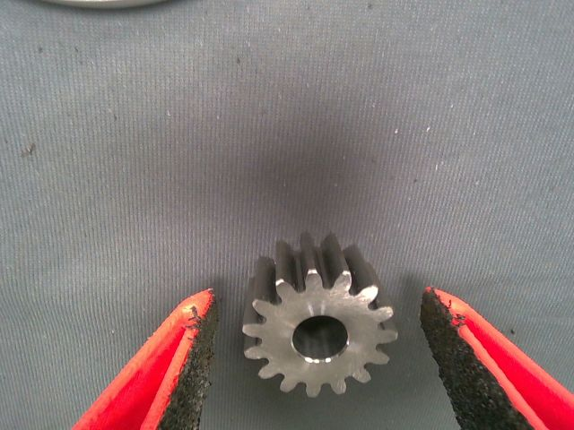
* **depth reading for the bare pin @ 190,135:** Not in this picture.
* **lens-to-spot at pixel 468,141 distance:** 101 mm.
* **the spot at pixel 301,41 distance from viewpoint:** 89 mm.
